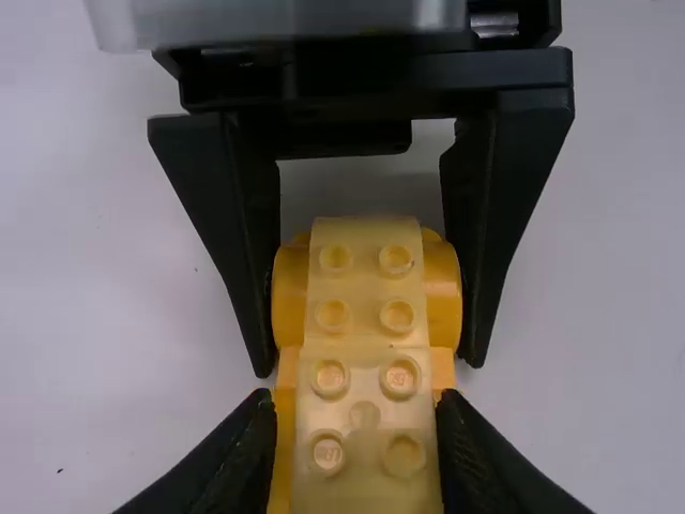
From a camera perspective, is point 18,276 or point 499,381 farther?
point 18,276

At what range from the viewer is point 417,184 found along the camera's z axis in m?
0.178

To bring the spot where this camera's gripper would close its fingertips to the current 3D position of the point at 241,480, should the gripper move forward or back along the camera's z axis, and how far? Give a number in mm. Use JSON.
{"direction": "back", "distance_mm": 26}

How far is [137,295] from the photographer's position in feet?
0.512

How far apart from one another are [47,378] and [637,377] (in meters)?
0.200

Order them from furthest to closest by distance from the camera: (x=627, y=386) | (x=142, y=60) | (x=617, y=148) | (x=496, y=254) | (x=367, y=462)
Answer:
(x=142, y=60) > (x=617, y=148) > (x=627, y=386) > (x=496, y=254) > (x=367, y=462)

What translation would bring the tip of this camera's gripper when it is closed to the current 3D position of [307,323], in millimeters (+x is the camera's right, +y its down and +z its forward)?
(-11, -19, 9)

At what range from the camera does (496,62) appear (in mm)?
95

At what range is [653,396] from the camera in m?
0.135

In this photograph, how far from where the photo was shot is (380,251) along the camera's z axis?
11.2cm

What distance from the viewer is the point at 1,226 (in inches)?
6.75

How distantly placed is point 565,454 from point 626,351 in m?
0.043

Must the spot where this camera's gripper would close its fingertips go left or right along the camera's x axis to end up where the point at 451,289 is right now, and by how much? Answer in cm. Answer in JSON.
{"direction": "right", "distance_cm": 2.7}

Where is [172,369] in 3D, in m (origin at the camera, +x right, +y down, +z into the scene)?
(-0.061, 0.037, 0.142)

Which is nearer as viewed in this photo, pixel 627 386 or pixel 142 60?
pixel 627 386

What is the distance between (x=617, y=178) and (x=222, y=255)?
0.543 ft

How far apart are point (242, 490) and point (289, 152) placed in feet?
0.345

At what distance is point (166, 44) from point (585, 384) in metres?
0.149

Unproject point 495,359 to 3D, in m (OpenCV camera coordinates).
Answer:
(0.049, 0.033, 0.142)

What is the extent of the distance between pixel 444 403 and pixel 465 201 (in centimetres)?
6.0

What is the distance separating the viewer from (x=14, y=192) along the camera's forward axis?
0.180 metres

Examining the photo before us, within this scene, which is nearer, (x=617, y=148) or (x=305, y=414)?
(x=305, y=414)

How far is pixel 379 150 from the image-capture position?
149 mm

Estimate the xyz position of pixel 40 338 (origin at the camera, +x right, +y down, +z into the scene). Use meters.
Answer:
(-0.112, 0.028, 0.148)

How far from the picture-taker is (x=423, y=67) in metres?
0.094

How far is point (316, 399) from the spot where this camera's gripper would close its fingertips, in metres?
0.010

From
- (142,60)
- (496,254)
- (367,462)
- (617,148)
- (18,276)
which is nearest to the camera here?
(367,462)
